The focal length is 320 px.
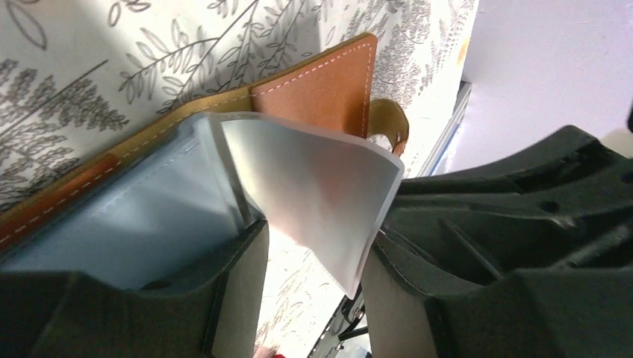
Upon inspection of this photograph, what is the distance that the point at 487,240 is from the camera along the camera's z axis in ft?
0.524

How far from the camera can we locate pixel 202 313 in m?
0.061

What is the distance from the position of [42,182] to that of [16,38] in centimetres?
3.1

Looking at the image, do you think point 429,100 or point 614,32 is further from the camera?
point 614,32

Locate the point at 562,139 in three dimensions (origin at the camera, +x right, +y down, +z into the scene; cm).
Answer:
(13.3, -2.4, 17.3)

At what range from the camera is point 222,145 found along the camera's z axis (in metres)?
0.102

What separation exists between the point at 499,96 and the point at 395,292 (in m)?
0.545

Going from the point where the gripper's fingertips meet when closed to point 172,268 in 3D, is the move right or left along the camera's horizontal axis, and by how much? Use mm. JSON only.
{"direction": "left", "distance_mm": 43}

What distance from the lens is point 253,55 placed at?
0.113 meters

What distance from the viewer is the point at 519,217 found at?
14.4cm

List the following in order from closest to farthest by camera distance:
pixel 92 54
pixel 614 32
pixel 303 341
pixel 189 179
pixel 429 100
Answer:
1. pixel 92 54
2. pixel 189 179
3. pixel 303 341
4. pixel 429 100
5. pixel 614 32

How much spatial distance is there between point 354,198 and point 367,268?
0.025 metres

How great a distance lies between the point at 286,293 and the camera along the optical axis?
222 millimetres

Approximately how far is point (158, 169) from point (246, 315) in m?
0.050

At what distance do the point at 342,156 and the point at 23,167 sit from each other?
0.260 ft

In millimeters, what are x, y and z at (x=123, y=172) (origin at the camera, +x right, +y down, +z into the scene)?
(-50, -3, 82)

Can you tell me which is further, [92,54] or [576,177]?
[576,177]

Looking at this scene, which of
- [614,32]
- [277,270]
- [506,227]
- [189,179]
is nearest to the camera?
[189,179]

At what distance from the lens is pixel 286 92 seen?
10.8 cm

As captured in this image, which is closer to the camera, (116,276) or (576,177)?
(116,276)

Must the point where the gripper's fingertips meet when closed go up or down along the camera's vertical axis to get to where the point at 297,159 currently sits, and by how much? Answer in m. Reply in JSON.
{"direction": "up", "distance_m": 0.026}

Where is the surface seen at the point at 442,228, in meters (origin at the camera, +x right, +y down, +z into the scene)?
(0.061, 0.023, 0.158)

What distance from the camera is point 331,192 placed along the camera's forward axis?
11.3 cm

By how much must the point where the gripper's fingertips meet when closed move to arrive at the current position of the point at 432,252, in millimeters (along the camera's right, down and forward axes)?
(62, 18, 17)

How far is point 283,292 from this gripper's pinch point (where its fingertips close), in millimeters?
90

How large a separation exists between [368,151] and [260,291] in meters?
0.068

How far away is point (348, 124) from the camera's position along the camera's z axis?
0.139 metres
